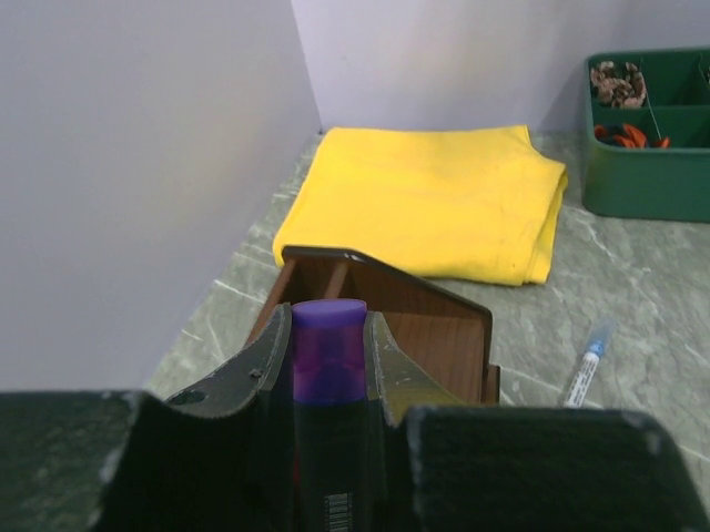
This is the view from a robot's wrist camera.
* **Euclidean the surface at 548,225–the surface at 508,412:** 43.6cm
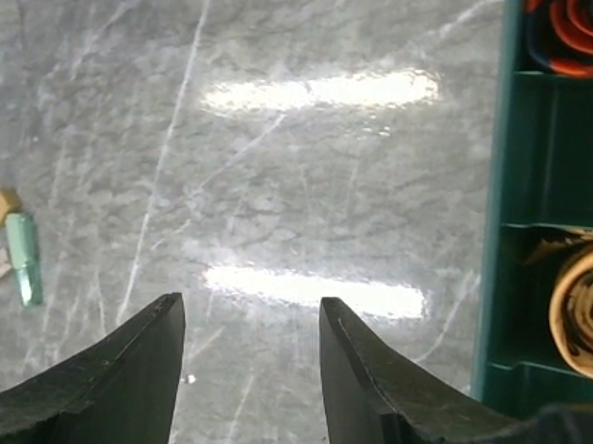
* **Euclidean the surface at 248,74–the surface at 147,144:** 10.0cm
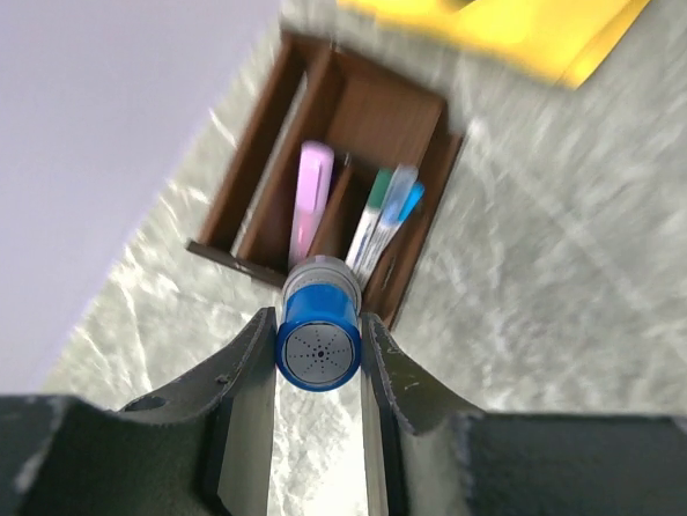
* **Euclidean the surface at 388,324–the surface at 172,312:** 23.3cm
